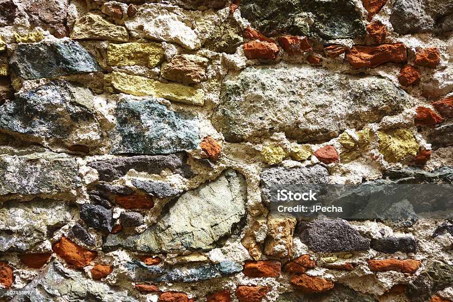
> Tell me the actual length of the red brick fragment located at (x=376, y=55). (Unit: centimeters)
18.3
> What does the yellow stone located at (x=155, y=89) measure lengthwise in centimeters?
29.3
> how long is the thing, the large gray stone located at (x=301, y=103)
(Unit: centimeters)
55.4
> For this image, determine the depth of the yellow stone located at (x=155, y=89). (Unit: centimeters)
98.3
